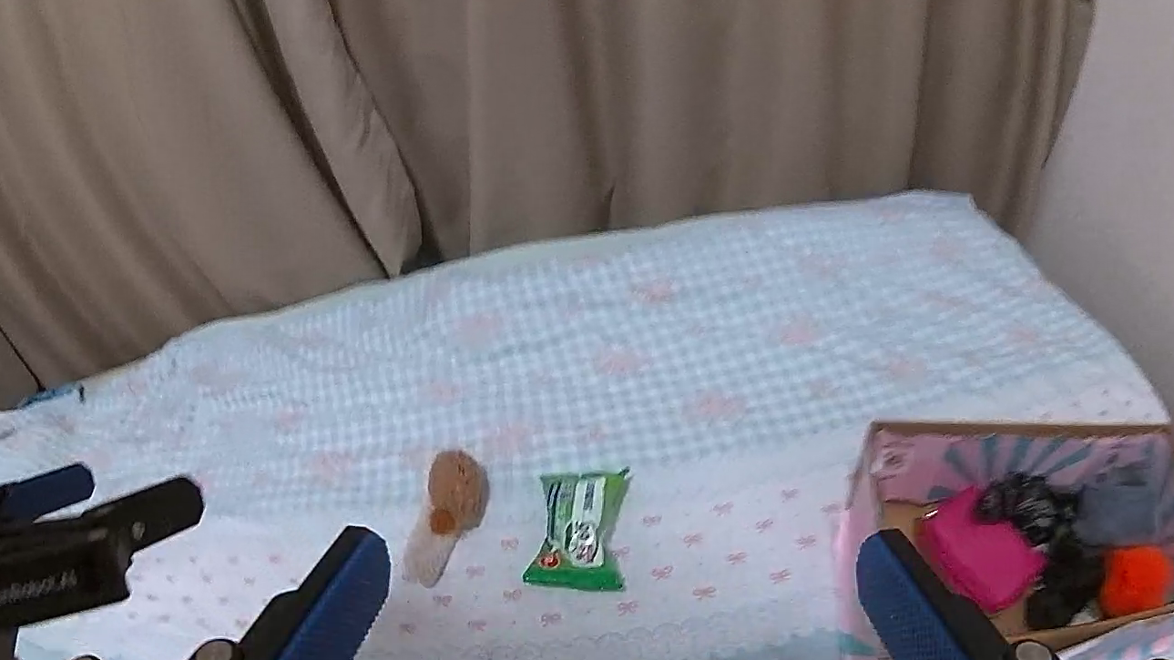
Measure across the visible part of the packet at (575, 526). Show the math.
Physical size ≈ 9.2 cm
Edges: (573, 589), (578, 473)
Size in pixels = √((578 - 573)² + (589 - 473)²) = 116 px
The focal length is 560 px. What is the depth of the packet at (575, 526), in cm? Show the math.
Depth = focal length × physical size / size in pixels = 560 × 9.2 / 116 = 44.4 cm
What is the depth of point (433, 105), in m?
0.677
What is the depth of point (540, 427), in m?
0.529
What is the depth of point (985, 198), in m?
0.813
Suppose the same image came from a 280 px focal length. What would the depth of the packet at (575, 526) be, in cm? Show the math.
Depth = focal length × physical size / size in pixels = 280 × 9.2 / 116 = 22.2 cm
